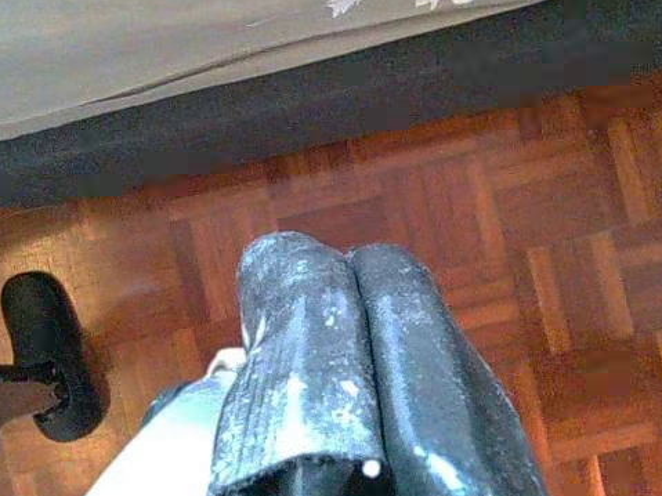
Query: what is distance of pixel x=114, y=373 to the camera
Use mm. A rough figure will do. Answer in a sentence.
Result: The camera is 658 millimetres from pixel x=114, y=373.
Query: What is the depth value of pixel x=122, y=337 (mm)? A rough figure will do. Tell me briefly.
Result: Roughly 658 millimetres from the viewpoint.
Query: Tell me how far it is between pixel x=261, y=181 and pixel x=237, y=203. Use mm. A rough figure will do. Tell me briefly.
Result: About 40 millimetres, straight-line.
